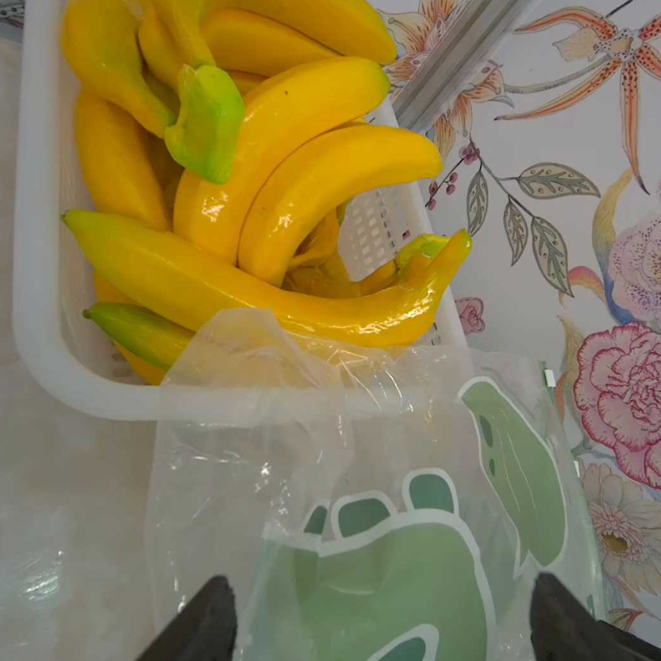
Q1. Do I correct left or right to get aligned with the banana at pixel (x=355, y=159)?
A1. left

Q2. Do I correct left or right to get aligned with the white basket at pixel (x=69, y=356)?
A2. left

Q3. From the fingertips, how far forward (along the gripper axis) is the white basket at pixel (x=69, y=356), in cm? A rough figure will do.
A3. 8 cm

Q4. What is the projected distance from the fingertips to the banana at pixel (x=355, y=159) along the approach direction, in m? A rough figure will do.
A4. 0.21 m

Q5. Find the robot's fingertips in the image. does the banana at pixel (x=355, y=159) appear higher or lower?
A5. higher

